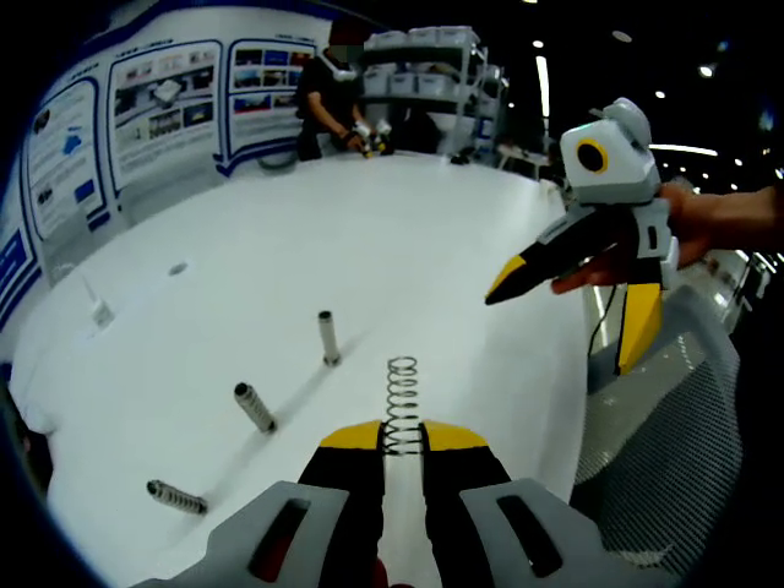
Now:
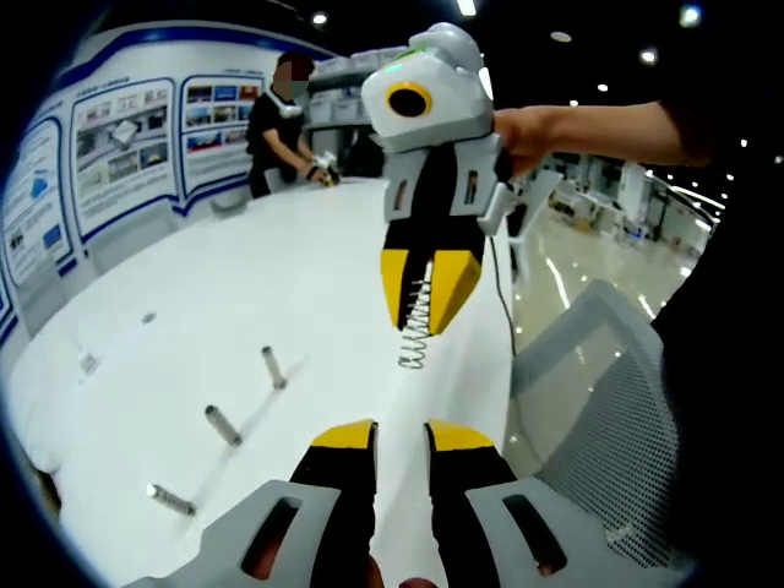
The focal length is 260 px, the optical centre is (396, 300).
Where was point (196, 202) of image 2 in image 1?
[241, 162]
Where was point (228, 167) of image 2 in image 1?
[276, 130]
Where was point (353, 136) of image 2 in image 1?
[407, 110]
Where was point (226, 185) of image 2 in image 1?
[273, 148]
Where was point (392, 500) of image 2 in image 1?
hidden
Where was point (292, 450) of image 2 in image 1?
hidden
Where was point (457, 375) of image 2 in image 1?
[538, 369]
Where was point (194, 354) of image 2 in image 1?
[226, 313]
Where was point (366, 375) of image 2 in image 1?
[440, 358]
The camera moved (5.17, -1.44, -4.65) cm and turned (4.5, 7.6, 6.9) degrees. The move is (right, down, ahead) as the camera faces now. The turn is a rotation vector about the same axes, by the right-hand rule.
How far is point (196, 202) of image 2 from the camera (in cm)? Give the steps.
Same point in image 1: (241, 162)
Lens distortion: too large to triangulate
Depth ≈ 162.0 cm
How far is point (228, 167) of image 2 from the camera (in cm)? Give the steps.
Same point in image 1: (276, 130)
Lens distortion: too large to triangulate
Depth ≈ 179.9 cm
